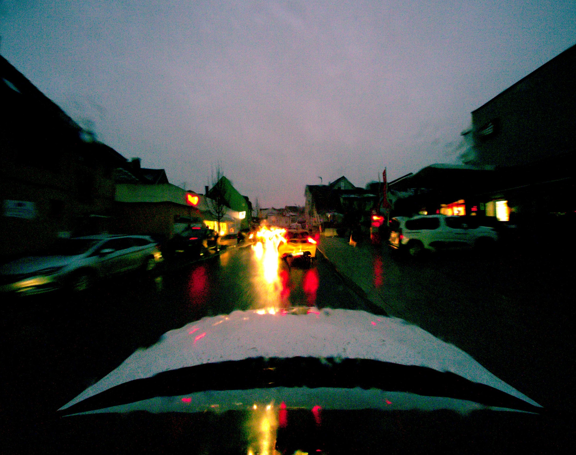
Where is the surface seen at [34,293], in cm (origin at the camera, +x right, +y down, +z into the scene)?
(-574, 148, 481)

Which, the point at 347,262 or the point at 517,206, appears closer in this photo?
the point at 347,262

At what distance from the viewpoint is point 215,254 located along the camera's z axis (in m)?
13.3

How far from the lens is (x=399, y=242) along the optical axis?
9.80 m

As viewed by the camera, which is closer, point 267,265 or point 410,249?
point 267,265

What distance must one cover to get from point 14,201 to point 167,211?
764 cm

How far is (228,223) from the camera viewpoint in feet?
105

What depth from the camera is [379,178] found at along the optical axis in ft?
77.7

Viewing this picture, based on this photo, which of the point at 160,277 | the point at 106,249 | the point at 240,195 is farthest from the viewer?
the point at 240,195

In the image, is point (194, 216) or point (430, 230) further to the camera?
point (194, 216)

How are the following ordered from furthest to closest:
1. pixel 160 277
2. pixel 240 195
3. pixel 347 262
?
pixel 240 195 → pixel 347 262 → pixel 160 277

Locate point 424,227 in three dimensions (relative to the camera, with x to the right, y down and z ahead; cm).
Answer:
(579, 6, 942)

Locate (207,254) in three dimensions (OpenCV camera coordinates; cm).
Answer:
(-512, 167, 1305)

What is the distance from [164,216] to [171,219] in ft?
1.85

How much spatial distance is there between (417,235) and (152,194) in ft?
57.5

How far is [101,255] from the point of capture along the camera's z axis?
20.2 ft

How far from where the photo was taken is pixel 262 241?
2674cm

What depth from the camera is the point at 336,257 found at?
32.6 feet

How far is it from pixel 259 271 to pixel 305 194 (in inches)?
2228

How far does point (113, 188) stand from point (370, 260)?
713 inches

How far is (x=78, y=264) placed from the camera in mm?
5527

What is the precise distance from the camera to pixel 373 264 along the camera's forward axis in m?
7.86

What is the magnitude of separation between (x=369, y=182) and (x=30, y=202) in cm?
6377
